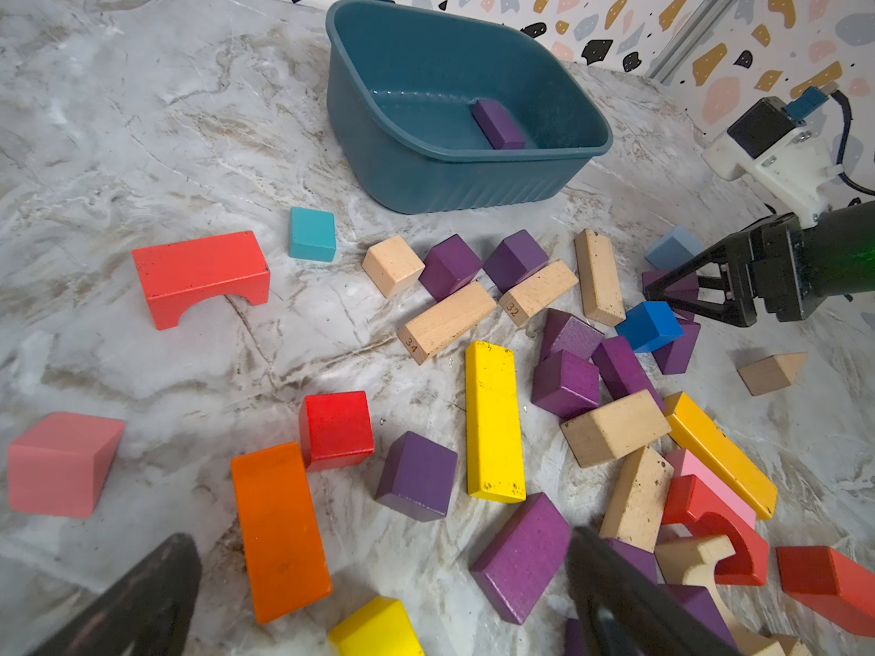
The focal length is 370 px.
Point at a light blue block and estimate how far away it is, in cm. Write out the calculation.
Location: (310, 222)
Edges: (312, 260), (314, 210)
Span in pixels = √((314 − 312)² + (260 − 210)²) = 50 px
Actual span ≈ 3.1 cm
Distance from the camera = focal length × actual span / span in pixels = 370 × 3.1 / 50 = 22.9 cm
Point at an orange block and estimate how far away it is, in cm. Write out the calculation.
Location: (289, 575)
Edges: (243, 541), (317, 524)
Span in pixels = √((317 − 243)² + (541 − 524)²) = 76 px
Actual span ≈ 2.8 cm
Distance from the camera = focal length × actual span / span in pixels = 370 × 2.8 / 76 = 13.6 cm
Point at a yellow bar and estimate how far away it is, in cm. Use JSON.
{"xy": [697, 433], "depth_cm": 26.4}
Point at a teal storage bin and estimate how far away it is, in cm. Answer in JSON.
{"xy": [416, 62], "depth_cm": 34.0}
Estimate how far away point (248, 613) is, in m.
0.154
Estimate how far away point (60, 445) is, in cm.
14.6
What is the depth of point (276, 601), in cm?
13.6
